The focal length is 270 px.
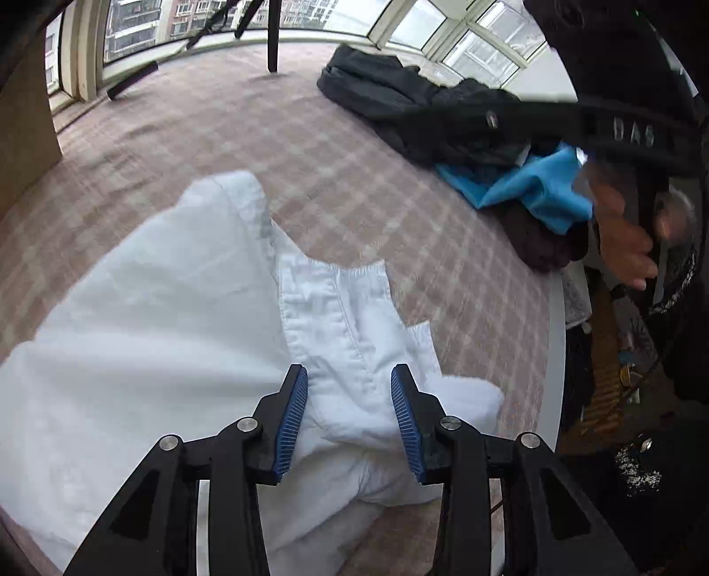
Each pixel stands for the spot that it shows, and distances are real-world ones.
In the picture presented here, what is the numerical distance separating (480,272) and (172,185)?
30.3 centimetres

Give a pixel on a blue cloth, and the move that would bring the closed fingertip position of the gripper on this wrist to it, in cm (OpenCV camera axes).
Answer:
[531, 186], offset (24.1, -18.3, 15.2)

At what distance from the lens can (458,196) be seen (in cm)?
31.6

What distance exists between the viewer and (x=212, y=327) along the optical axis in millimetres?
122

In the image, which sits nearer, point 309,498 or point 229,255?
point 309,498

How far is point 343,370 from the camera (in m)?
0.135

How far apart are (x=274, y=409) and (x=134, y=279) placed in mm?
100

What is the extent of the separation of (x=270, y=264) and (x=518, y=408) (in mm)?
268

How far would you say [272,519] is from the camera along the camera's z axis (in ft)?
0.294

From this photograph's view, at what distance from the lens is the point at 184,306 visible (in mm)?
119

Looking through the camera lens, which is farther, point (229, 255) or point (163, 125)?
point (163, 125)

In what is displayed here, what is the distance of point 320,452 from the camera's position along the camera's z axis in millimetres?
110

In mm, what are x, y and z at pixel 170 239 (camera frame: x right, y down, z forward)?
(-98, -32, 124)

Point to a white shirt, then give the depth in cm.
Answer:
(186, 310), 11.8 cm

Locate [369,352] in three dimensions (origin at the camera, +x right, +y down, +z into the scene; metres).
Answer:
(0.010, 0.030, 0.146)

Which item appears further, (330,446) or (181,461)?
(330,446)

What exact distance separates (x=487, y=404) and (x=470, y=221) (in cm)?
23.9

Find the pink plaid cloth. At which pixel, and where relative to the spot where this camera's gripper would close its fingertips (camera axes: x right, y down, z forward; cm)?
[310,177], offset (-3.4, -13.9, 9.0)

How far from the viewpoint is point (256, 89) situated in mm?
246

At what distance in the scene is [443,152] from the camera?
0.289 m
